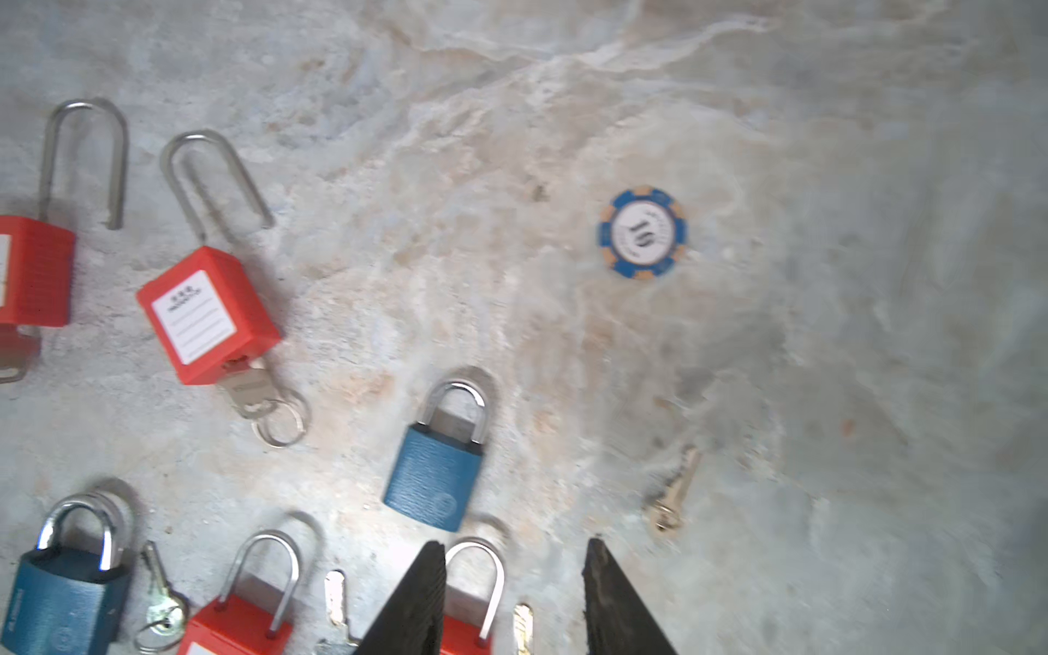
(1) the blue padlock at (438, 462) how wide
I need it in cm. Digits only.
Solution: 3.5
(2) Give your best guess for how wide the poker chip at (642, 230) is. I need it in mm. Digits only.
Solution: 41
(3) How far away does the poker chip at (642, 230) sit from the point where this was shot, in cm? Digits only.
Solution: 17.2
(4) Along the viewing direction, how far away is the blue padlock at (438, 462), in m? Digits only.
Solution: 0.164
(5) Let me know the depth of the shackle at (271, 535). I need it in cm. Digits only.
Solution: 16.8
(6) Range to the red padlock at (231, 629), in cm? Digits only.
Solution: 16.3
